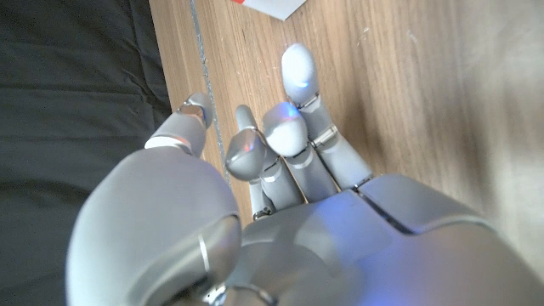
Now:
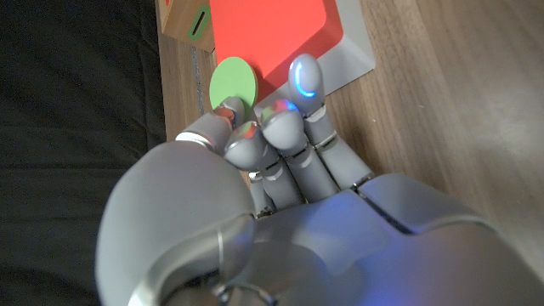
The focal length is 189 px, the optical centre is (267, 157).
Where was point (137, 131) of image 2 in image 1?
[129, 52]
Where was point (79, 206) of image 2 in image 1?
[86, 129]
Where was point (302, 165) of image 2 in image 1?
moved
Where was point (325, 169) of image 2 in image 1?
moved
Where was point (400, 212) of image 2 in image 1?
on the gripper
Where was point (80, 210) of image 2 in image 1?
[88, 132]
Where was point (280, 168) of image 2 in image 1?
moved
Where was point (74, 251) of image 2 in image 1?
[91, 168]
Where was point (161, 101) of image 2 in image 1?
[150, 18]
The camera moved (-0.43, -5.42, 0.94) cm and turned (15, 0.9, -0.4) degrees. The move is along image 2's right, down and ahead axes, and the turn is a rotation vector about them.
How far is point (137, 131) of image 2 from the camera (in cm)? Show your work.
In image 1: (129, 52)
Lens distortion: small, but non-square pixels can throw off triangulation
Estimated depth ≈ 56.5 cm
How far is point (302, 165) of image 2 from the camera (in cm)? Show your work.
In image 1: it moved, so can't triangulate
Estimated depth ≈ 9.2 cm
